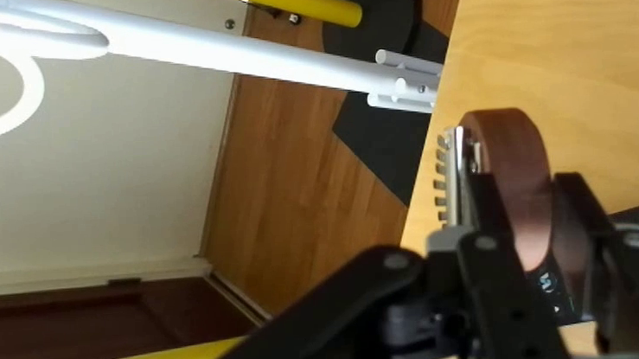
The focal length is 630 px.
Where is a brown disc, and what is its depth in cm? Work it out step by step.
Location: (503, 131)
Opposite edges: (492, 110), (549, 249)
Apparent span = sqrt((549 - 492)^2 + (249 - 110)^2) = 150 px
Actual span: about 4.4 cm
Depth = focal length * actual span / apparent span = 630 * 4.4 / 150 = 18.5 cm
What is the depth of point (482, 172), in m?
0.167
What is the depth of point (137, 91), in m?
1.973
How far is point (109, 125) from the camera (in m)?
1.939
